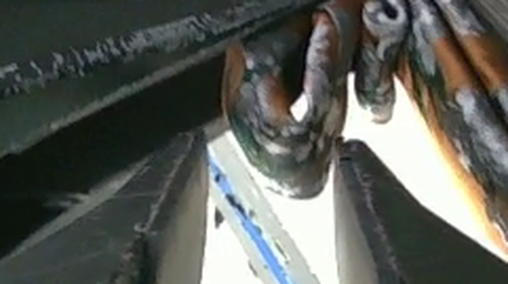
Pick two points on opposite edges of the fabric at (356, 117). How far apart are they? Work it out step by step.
Actual size ~ 4.8 cm
Edges: (269, 187), (482, 18)
Size in the image = sqrt((482 - 269)**2 + (187 - 18)**2) = 272 px
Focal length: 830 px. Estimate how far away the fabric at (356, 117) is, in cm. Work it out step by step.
Depth = focal length * actual size / size in the image = 830 * 4.8 / 272 = 14.6 cm
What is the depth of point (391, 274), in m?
0.083
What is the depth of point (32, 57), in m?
0.128
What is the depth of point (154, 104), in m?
0.160
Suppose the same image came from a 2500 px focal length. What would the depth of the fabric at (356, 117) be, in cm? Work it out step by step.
Depth = focal length * actual size / size in the image = 2500 * 4.8 / 272 = 44.1 cm
